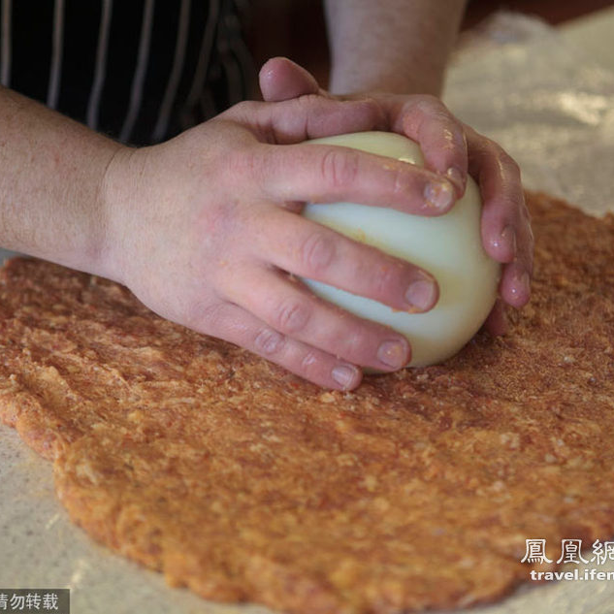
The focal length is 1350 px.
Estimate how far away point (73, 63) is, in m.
0.950
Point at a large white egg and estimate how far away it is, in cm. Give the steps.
Pixel: (419, 248)
Endpoints: (345, 136), (468, 341)
Span in pixels = sqrt((468 - 345)^2 + (341 - 136)^2) = 239 px
Actual span ≈ 12.5 cm
Distance from the camera = focal length * actual span / span in pixels = 1350 * 12.5 / 239 = 70.6 cm
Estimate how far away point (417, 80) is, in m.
0.912
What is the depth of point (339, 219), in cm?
69.6
